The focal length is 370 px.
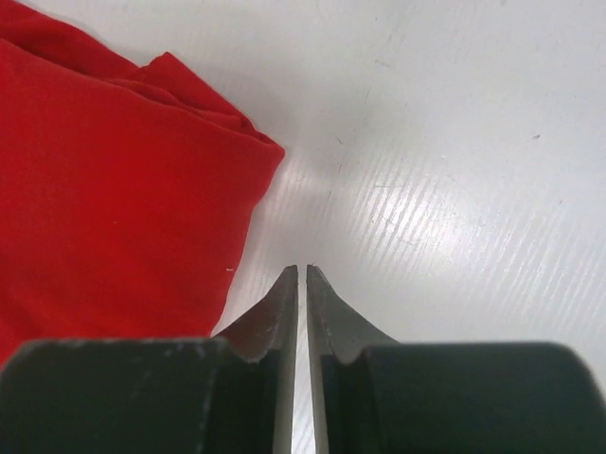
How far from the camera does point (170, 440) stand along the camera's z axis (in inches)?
1.24

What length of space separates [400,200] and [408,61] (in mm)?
69

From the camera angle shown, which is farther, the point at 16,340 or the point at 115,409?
the point at 16,340

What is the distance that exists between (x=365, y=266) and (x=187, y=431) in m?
0.173

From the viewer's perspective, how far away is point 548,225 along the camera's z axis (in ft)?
0.636

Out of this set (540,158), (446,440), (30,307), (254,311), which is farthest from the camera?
(540,158)

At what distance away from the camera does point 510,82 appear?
0.187 meters

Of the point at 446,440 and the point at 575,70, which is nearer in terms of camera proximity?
the point at 446,440

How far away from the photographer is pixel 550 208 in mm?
193

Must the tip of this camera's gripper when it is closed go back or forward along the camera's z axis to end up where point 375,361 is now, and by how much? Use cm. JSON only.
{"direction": "back", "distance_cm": 11.3}

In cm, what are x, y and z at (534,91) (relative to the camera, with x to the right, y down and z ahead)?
(11.2, -6.6, 18.7)

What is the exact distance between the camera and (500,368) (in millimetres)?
34

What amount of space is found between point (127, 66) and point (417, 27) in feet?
0.482

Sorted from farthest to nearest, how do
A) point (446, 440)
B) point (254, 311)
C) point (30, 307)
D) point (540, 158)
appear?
point (540, 158), point (30, 307), point (254, 311), point (446, 440)

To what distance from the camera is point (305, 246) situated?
7.98 inches

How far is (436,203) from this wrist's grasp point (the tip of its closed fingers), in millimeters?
87

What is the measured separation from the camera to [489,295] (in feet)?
0.657

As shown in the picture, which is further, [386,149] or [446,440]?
[386,149]

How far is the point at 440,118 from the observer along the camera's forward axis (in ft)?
0.626

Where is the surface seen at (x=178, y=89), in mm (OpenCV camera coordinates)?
(-63, -66, 185)

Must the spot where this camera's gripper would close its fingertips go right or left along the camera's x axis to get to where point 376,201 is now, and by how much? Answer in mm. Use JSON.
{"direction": "right", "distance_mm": 37}

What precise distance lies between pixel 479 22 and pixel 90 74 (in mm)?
194

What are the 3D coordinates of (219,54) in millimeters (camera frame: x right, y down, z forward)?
(-45, -87, 192)

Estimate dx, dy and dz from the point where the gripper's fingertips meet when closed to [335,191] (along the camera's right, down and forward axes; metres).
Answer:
(0.016, -0.035, 0.049)

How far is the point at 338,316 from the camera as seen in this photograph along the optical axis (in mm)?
96

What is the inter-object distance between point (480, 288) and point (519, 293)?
20mm

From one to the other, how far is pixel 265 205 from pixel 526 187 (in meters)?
0.135
